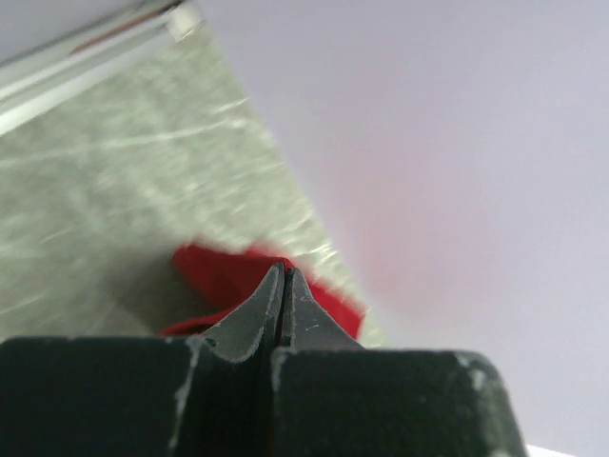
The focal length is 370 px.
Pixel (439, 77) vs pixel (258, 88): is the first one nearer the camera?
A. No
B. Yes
B
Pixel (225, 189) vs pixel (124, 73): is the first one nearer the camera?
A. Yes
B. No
B
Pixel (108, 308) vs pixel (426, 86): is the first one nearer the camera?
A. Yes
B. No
A
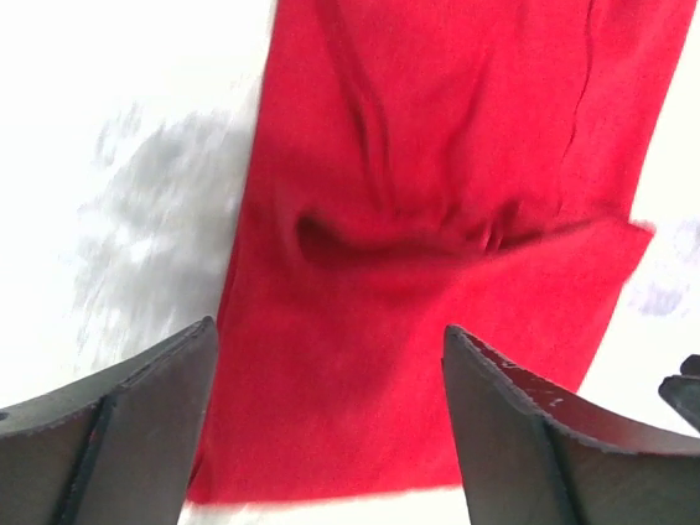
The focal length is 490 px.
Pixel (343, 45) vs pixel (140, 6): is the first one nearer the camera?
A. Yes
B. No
B
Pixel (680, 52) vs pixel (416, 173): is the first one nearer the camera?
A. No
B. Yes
A
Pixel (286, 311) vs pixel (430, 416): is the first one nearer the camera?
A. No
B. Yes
B
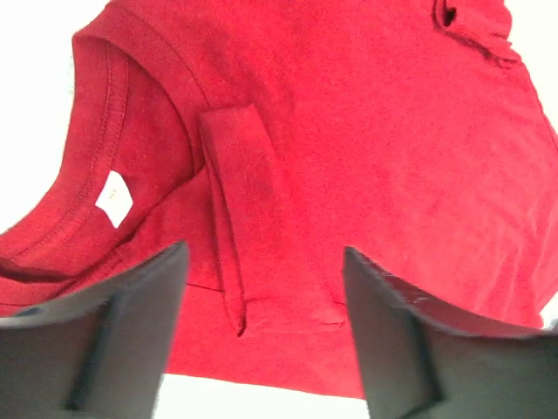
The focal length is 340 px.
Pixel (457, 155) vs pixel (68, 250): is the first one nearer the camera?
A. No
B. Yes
A
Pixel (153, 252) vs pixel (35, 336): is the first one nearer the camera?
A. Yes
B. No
B
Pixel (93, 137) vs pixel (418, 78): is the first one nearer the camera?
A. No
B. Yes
B
